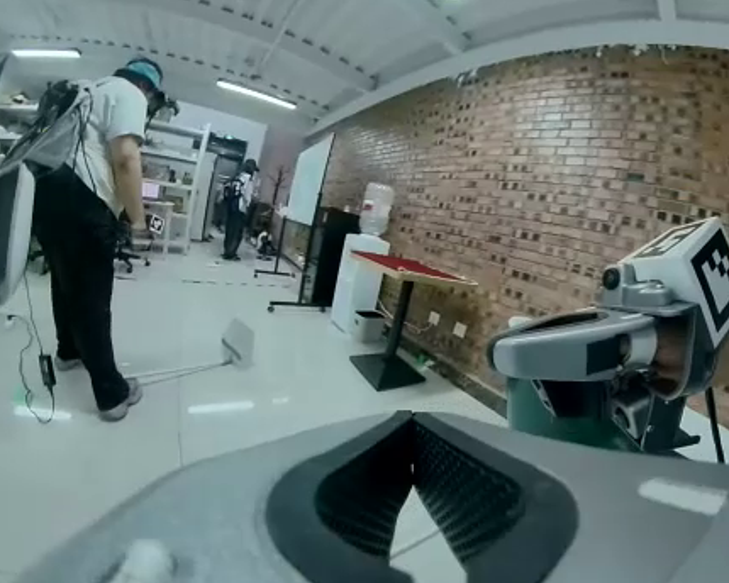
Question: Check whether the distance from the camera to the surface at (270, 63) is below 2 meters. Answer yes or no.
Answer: no

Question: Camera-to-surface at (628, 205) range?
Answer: 0.82 meters

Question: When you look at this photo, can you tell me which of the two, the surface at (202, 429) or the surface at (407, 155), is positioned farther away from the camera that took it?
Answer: the surface at (407, 155)

